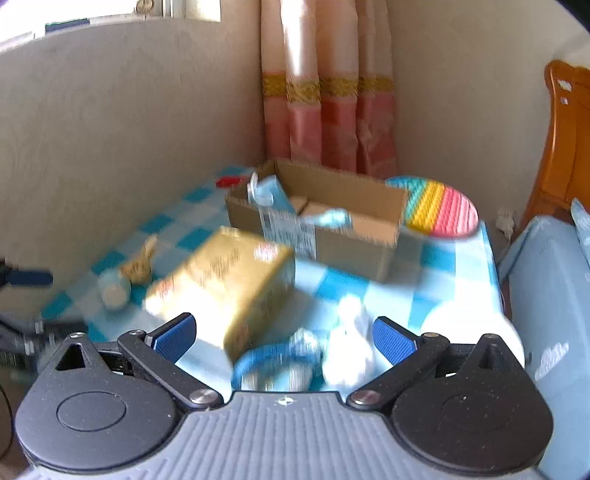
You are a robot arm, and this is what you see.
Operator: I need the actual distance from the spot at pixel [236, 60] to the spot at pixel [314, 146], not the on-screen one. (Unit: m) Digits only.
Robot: 0.279
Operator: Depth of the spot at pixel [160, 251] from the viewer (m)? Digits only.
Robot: 0.381
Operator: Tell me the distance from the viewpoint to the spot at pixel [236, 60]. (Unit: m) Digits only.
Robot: 0.508
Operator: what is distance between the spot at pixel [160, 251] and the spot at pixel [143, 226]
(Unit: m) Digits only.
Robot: 0.101
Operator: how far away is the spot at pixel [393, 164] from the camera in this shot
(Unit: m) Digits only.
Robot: 1.021
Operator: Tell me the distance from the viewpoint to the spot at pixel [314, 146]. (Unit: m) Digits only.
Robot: 0.585
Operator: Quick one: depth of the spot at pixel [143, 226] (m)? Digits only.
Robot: 0.442
